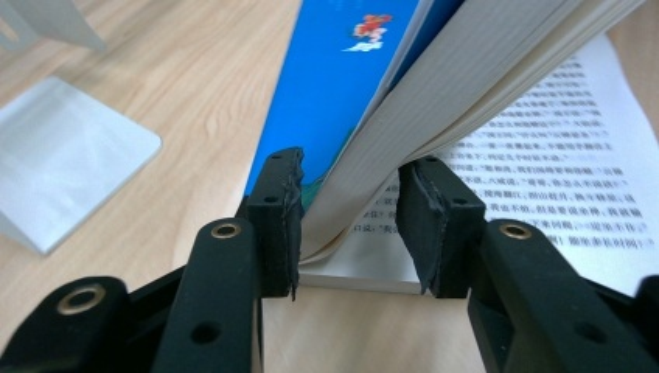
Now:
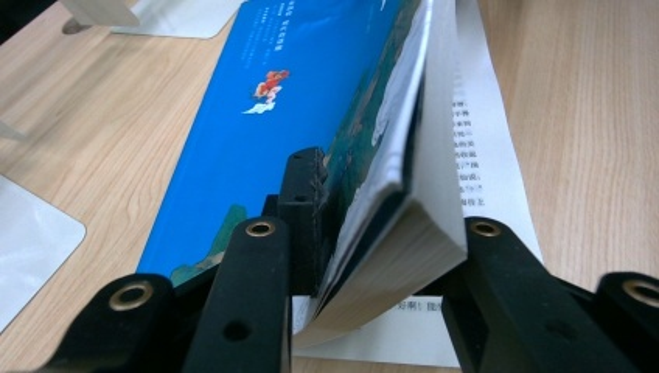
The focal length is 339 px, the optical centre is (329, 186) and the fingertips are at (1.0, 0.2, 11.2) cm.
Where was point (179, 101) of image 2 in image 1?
[256, 34]
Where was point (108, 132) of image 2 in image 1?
[180, 56]
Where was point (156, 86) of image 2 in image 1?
[230, 18]
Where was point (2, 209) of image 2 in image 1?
[71, 116]
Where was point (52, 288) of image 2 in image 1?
[128, 191]
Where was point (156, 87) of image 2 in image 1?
[230, 19]
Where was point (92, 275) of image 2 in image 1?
[171, 183]
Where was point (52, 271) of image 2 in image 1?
[127, 175]
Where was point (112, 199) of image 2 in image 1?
[189, 116]
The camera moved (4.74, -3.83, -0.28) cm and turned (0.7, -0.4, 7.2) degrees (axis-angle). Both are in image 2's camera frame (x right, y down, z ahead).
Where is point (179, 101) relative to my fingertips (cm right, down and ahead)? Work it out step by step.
Match in image 1: (256, 34)
Lens distortion: small
With the camera's turn undone = (256, 34) rotated by (-0.7, 0.4, -7.2) degrees = (241, 49)
Shift in x = 241 - 179 = 62 px
Pixels from centre = 241 - 329 = -88 px
Depth = (focal length * move right - pixels from centre * move ahead) / shift = (339 * 4.74 - (-88) * (-0.28)) / 62 = (1606.86 - 24.64) / 62 = 1582.22 / 62 = 25.5 cm
Right of the camera = (x - centre x) * depth / focal length = (179 - 329) * 25.5 / 339 = -11.3 cm
Down from the camera = (y - centre y) * depth / focal length = (101 - 186) * 25.5 / 339 = -6.4 cm
From the fingertips = (right, down, depth) - fingertips = (-11.3, -6.4, 25.5) - (1.0, 0.2, 11.2) = (-12.3, -6.6, 14.3) cm
Would the fingertips close on that exact spot? no
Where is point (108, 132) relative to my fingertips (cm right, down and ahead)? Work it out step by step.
Match in image 1: (180, 56)
Lens distortion: small
With the camera's turn undone = (180, 56) rotated by (-0.7, 0.4, -7.2) degrees = (169, 80)
Shift in x = 169 - 108 = 61 px
Pixels from centre = 169 - 329 = -160 px
Depth = (focal length * move right - pixels from centre * move ahead) / shift = (339 * 4.74 - (-160) * (-0.28)) / 61 = (1606.86 - 44.8) / 61 = 1562.06 / 61 = 25.6 cm
Right of the camera: about -16.9 cm
Down from the camera: about -4.1 cm
From the fingertips = (right, down, depth) - fingertips = (-16.9, -4.1, 25.6) - (1.0, 0.2, 11.2) = (-17.9, -4.3, 14.4) cm
Would the fingertips close on that exact spot? no
